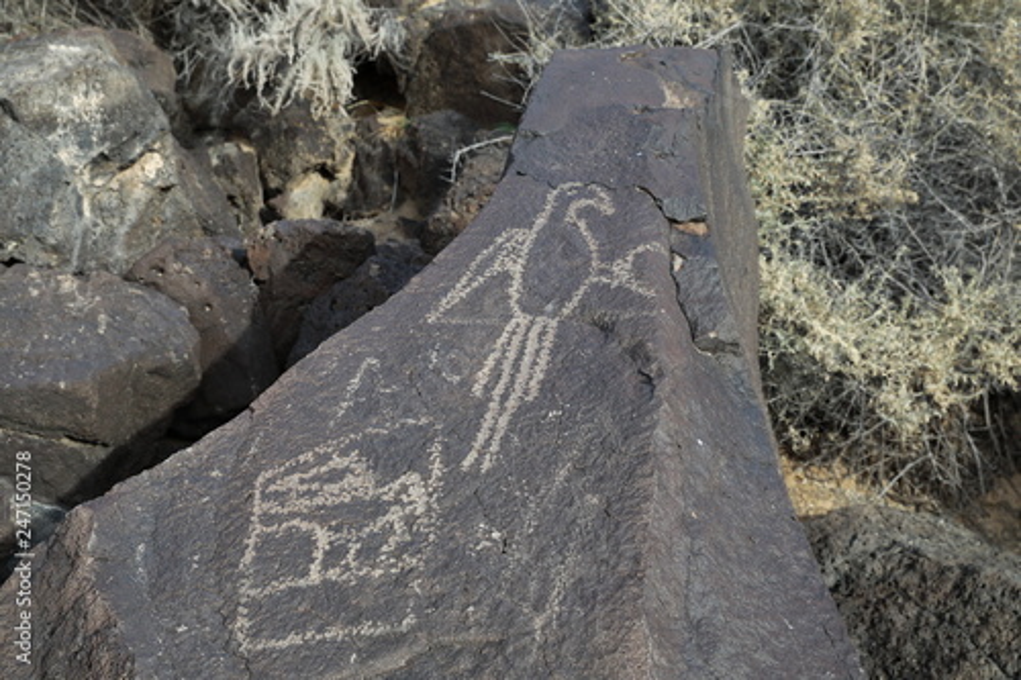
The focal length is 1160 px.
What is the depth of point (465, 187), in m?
3.627
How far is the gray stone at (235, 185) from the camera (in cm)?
467.6
